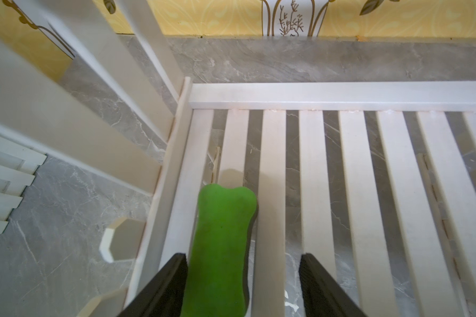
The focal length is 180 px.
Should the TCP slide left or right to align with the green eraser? left
